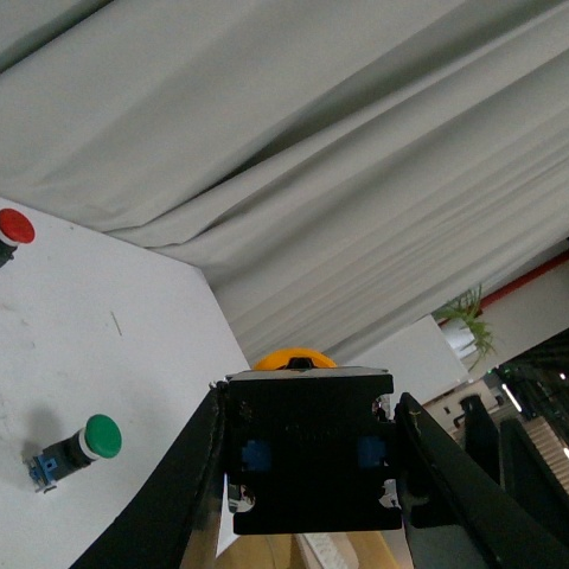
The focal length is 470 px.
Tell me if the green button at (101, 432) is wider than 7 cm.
No.
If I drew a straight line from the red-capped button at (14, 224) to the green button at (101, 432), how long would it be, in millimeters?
Just about 205 mm.
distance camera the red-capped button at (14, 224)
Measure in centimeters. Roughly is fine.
43 cm.
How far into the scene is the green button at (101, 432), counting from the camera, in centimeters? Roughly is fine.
39 cm or so.
